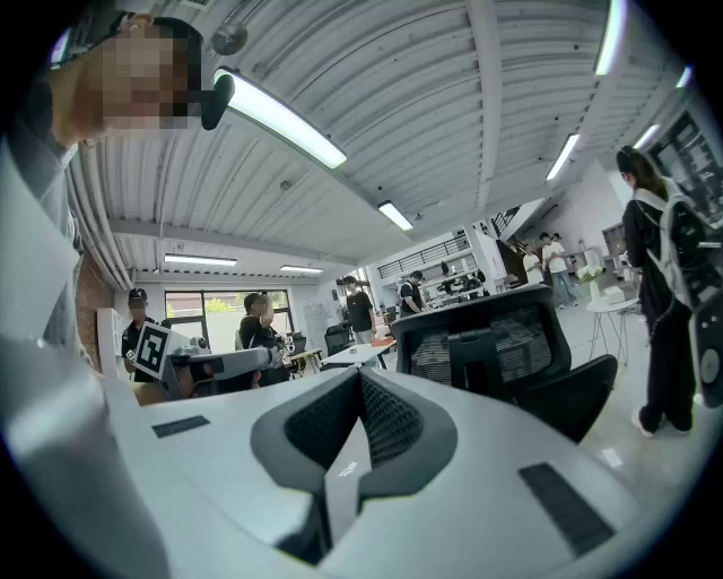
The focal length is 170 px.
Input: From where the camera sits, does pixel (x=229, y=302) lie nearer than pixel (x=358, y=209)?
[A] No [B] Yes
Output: A
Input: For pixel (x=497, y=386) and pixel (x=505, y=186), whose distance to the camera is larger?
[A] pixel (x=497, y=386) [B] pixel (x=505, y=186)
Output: B
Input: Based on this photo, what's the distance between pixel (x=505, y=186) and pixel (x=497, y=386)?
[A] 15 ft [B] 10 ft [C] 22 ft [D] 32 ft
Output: A
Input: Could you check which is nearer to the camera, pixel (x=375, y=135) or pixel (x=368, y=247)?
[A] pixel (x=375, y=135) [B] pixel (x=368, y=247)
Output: A
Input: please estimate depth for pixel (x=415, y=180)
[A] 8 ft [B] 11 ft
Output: A
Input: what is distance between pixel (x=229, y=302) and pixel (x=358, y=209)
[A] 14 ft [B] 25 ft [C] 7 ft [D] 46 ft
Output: A
